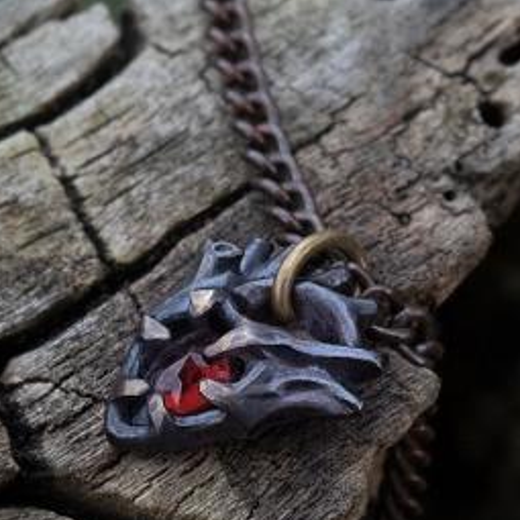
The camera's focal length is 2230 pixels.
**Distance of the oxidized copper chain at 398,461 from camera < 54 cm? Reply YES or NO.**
YES.

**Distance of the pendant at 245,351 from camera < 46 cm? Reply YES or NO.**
YES.

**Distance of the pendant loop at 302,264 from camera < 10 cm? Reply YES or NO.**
NO.

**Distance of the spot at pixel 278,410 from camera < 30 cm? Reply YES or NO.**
YES.

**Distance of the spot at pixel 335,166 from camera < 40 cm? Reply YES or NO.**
YES.

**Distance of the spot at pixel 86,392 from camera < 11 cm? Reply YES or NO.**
NO.

